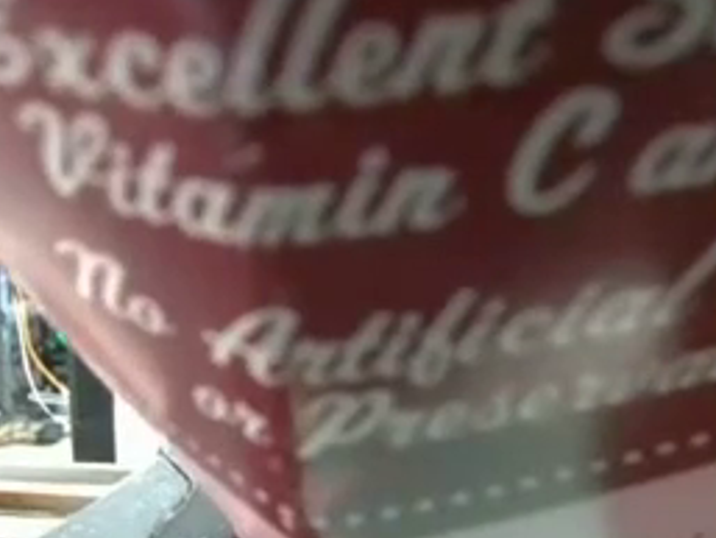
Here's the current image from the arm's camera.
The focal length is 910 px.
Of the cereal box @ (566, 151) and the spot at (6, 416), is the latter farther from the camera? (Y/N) Y.
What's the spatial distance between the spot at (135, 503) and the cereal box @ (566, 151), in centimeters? About 4.3cm.
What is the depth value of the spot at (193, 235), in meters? About 0.047m.
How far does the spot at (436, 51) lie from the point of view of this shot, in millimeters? About 40mm.
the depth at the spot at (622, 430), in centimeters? About 5.7cm.
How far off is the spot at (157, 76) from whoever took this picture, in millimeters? About 42mm.
